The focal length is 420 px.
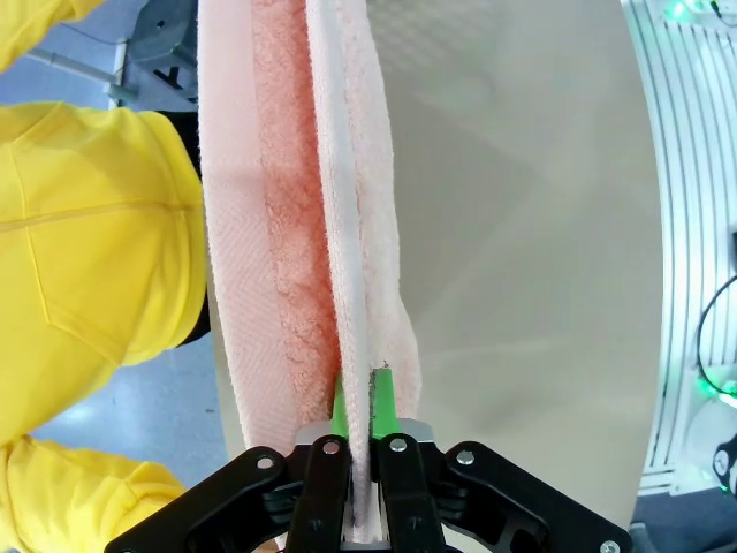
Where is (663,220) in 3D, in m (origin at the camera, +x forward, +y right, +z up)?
(0.534, 0.463, 0.098)

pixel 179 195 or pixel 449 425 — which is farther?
pixel 179 195

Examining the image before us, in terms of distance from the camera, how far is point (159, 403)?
1.701 metres

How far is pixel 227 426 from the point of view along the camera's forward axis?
57.3cm

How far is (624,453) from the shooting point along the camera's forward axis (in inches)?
17.38

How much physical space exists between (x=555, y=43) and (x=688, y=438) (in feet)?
2.157

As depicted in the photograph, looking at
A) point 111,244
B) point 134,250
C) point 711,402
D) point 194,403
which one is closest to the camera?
point 111,244

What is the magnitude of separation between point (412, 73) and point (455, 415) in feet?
1.391

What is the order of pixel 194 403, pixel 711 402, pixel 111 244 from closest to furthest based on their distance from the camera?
pixel 111 244, pixel 711 402, pixel 194 403

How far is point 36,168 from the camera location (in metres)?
0.329

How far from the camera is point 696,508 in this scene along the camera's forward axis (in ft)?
3.301

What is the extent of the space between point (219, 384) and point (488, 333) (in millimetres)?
379

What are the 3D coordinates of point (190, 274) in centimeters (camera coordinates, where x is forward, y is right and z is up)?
(57.4, -25.9, 1.2)

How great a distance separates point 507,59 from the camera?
43.8cm

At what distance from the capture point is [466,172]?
463 mm

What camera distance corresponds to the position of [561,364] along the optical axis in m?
0.456

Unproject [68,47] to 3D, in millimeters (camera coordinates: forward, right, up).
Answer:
(1658, -1704, 1338)

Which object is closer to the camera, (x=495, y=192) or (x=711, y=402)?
(x=495, y=192)

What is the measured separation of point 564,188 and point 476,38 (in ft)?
0.703

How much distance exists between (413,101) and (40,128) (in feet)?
1.455

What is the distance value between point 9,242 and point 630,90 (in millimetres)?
712

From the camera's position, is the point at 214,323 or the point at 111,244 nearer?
the point at 111,244

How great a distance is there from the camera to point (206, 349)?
5.244 ft
